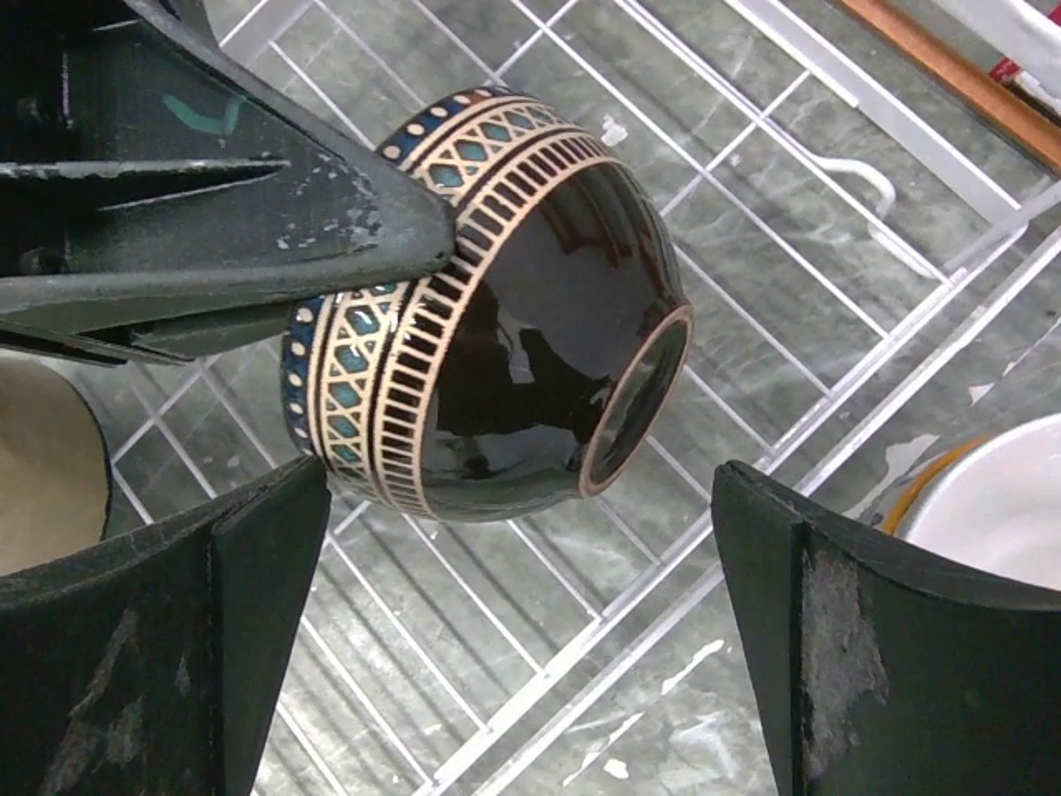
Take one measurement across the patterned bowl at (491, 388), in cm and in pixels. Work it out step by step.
Actual size ≈ 9.3 cm
Edges: (400, 509), (592, 138)
Size in the image = √((592 − 400)² + (509 − 138)²) = 418 px
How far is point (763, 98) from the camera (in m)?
0.28
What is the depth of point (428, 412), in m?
0.13
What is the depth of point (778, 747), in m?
0.11
